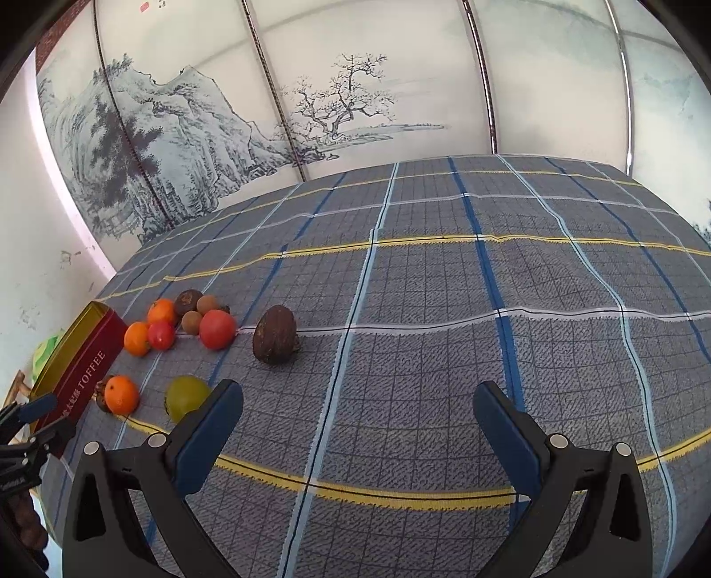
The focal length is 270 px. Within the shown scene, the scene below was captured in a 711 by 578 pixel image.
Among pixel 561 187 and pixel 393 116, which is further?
pixel 393 116

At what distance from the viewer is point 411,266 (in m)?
0.231

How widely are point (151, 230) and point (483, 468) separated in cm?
107.3

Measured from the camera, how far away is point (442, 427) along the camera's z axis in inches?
4.98

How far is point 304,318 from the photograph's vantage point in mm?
217

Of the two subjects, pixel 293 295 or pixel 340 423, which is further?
pixel 293 295

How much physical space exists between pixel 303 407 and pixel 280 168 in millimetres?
665

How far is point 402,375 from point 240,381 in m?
0.117

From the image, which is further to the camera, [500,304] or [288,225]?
[288,225]

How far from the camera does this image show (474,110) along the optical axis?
47.4 centimetres

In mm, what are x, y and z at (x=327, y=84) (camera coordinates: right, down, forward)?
(-67, -503, 487)

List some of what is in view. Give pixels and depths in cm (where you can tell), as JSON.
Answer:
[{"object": "green fruit", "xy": [186, 396], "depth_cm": 14.4}, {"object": "tin", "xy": [84, 364]}, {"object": "brown fruit", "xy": [275, 328], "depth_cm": 17.5}]

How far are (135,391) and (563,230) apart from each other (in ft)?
1.476

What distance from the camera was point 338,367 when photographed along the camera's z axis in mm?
173

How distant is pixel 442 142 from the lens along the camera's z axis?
1.787 feet

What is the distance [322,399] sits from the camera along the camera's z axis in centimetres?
15.8

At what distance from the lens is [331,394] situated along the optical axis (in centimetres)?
16.0

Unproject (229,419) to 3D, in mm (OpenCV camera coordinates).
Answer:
(-47, 44, 87)
